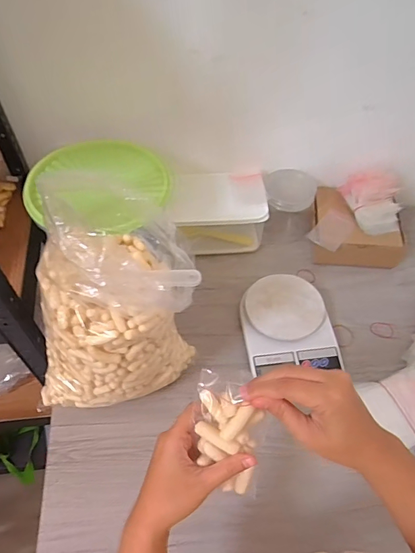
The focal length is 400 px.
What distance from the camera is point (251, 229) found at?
813mm

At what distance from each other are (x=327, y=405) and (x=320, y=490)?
0.307 m

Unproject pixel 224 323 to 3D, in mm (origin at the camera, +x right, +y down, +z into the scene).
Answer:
(32, 90, 717)

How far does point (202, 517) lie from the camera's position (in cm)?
48.9

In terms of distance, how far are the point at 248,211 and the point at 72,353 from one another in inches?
16.11

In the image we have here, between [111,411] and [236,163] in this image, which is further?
[236,163]

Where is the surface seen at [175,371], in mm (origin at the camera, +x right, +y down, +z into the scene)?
(-48, 147, 593)

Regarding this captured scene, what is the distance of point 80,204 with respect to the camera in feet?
1.842

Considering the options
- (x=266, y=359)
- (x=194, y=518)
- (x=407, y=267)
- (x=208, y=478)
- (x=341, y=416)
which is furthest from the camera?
(x=407, y=267)

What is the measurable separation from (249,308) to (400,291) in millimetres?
313

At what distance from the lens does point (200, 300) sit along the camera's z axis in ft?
2.506

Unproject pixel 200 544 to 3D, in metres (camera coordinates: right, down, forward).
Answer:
(-0.010, 0.357, 0.468)

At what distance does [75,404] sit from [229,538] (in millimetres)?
293

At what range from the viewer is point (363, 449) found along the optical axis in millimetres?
281

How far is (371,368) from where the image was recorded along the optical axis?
2.120 feet

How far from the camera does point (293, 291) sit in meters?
0.697

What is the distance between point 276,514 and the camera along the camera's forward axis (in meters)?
0.491

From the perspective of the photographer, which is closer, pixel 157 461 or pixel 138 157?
pixel 157 461

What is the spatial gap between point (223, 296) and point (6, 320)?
0.371 m

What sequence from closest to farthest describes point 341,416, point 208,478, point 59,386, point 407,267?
point 341,416 < point 208,478 < point 59,386 < point 407,267

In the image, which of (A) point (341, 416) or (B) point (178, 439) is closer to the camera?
(A) point (341, 416)

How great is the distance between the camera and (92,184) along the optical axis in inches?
22.09

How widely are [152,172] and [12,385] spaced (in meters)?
0.588
